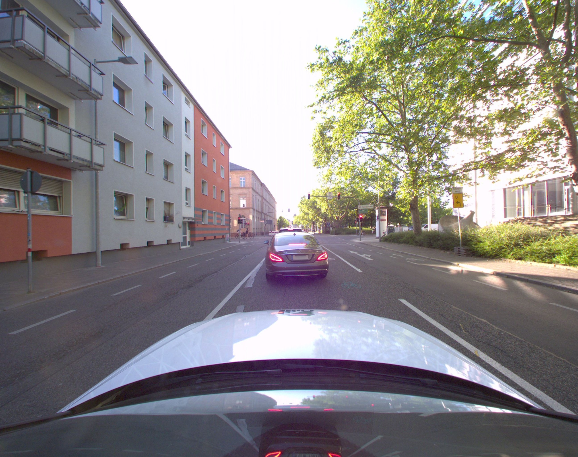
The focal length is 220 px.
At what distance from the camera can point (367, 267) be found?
8.36 metres

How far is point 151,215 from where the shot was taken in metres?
13.0

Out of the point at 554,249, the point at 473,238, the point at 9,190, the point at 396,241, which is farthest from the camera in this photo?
the point at 396,241

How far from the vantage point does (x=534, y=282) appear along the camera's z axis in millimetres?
6139

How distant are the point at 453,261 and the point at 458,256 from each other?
159cm

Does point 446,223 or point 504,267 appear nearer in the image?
point 504,267

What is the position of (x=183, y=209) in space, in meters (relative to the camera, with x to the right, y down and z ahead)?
(-8.38, -1.33, 16.50)

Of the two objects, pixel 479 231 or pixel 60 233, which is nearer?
pixel 60 233

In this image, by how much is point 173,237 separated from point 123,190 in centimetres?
494

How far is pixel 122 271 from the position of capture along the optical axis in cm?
841

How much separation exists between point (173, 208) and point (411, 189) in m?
16.6

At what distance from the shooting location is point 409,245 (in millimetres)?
16804

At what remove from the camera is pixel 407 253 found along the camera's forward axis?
13.2 meters

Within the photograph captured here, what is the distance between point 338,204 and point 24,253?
4390 centimetres

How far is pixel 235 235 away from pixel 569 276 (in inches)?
1413

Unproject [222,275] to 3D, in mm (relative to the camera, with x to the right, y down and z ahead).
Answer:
(-2447, 1652, 7487)

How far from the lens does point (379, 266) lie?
8.70m

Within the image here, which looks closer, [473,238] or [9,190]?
[9,190]

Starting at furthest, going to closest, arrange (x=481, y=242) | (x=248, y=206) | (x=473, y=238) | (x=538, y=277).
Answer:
(x=248, y=206), (x=473, y=238), (x=481, y=242), (x=538, y=277)

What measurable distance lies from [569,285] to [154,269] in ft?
43.8

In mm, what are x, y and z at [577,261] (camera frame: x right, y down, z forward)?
(8932, 1062, 6781)

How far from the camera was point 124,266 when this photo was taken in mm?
9447

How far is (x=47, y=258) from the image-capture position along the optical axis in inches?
297
